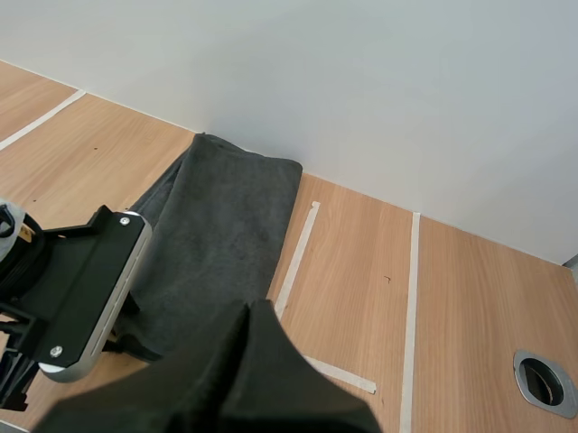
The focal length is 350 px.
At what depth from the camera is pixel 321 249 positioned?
49.1cm

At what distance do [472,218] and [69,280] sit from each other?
1.809 feet

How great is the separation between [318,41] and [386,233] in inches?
11.32

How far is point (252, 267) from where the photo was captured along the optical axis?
427 millimetres

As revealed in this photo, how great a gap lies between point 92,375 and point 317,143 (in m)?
0.414

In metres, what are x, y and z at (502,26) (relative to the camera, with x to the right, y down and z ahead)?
(0.226, -0.209, 0.374)

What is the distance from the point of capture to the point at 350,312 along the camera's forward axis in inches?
17.12

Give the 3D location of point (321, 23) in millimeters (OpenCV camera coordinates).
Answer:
(34, -240, 423)

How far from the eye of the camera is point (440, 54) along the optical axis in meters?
0.410

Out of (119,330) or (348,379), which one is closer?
(119,330)

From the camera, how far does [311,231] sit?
20.05 inches

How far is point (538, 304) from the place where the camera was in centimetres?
51.1

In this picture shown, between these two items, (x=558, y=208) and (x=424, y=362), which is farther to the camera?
(x=558, y=208)

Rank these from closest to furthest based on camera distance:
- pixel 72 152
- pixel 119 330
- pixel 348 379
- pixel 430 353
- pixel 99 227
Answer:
pixel 99 227 → pixel 119 330 → pixel 348 379 → pixel 430 353 → pixel 72 152

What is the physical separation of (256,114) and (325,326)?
330 mm

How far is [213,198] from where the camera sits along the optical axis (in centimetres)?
49.1

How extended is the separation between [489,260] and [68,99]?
0.739 meters

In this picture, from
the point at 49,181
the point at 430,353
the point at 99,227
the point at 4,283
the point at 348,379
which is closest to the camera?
the point at 4,283

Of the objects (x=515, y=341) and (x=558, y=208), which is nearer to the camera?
(x=515, y=341)

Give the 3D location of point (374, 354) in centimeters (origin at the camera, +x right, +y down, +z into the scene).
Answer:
(9.5, 15.7, 40.6)

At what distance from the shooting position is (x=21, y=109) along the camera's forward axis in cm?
54.3

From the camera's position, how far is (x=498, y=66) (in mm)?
401

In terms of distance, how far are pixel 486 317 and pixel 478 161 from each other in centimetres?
21.8
